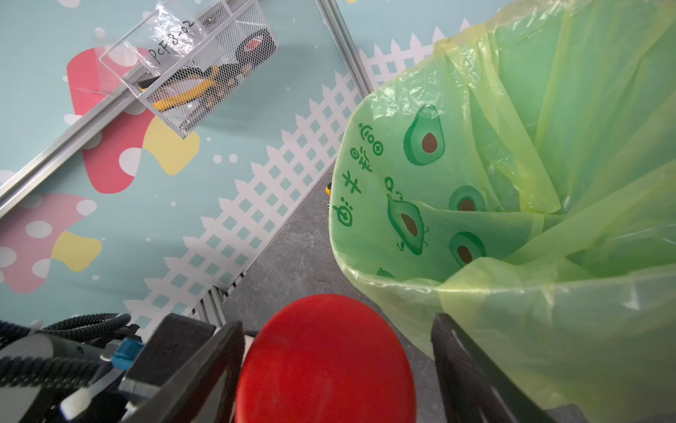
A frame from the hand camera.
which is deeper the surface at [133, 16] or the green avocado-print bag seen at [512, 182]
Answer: surface at [133, 16]
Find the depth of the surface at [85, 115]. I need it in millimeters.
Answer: 422
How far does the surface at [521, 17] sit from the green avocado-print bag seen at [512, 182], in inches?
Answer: 6.1
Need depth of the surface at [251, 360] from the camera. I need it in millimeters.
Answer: 91
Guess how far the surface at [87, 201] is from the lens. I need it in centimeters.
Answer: 46.8
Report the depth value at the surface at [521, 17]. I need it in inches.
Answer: 7.6
